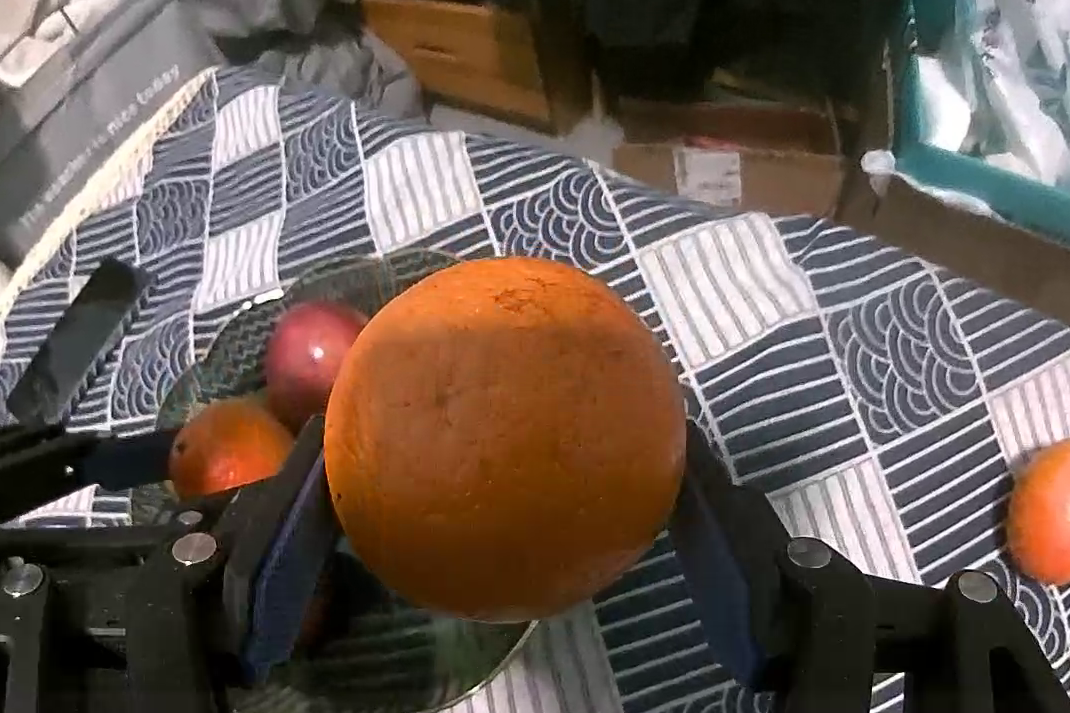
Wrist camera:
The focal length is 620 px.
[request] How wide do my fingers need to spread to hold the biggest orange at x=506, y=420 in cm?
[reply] My estimate is 5.6 centimeters.
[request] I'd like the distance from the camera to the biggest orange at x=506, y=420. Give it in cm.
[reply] It's about 8.1 centimeters away.
